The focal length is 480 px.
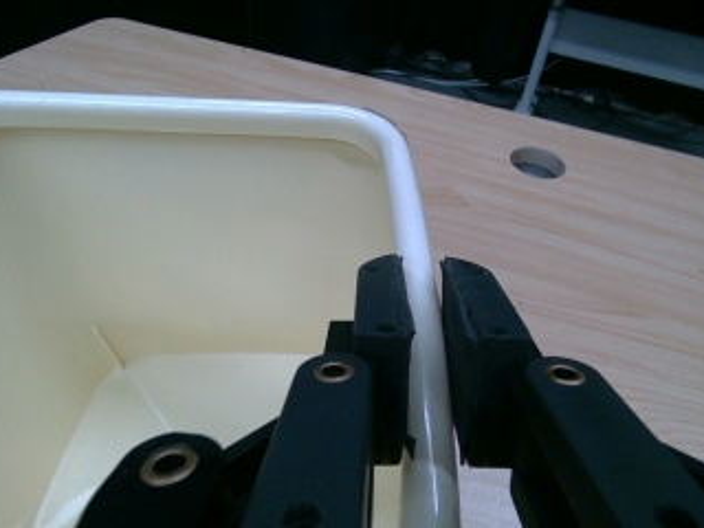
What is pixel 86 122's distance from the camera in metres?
0.177

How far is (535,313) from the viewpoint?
0.298 m

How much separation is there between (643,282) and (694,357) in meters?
0.061

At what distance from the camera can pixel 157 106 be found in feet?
0.570

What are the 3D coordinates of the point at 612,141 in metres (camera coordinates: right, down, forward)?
(0.255, -0.119, 0.450)

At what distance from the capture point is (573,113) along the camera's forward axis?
1.786 metres

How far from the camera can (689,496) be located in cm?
4.6

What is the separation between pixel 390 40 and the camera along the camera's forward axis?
197.8cm

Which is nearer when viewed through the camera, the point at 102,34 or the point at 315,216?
the point at 315,216

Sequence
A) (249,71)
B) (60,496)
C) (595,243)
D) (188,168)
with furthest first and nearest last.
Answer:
(249,71), (595,243), (60,496), (188,168)

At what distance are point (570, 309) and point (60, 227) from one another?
0.928 ft

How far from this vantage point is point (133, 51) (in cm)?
53.8

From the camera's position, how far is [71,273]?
0.720 ft

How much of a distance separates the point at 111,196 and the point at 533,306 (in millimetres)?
244

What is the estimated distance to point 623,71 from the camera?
1778mm

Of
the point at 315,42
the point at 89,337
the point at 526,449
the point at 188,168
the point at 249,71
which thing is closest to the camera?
the point at 526,449

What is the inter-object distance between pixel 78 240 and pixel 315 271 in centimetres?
10.3

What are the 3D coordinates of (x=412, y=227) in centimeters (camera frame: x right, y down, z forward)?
(1.6, -0.9, 12.3)

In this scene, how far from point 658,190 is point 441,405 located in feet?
1.355

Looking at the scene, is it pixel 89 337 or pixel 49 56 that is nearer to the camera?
pixel 89 337

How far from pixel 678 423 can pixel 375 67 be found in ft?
6.198

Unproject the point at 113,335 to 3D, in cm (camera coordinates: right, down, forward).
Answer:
(-12.0, 3.6, 24.8)
